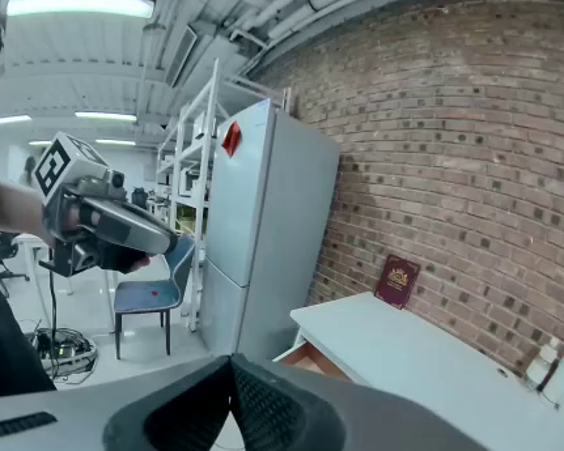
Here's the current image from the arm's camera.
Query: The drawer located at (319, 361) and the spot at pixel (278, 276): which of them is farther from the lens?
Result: the spot at pixel (278, 276)
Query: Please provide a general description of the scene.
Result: The photo shows an indoor workspace with a brick wall on the right and exposed pipes along the ceiling. A tall, pale refrigerator-like unit stands near white shelving, with a chair beside it and a white-topped piece of furniture in front of the wall. At the left, a person's arm is visible beside a handheld device bearing black-and-white markers.
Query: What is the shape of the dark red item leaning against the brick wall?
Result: Flat and rectangular.
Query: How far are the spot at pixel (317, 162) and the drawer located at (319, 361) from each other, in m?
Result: 0.915 m
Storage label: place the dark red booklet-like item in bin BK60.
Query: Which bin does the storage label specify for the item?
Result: Bin BK60.
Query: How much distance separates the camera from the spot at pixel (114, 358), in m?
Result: 0.772 m
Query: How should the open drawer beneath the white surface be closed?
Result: Push its front gently inward.
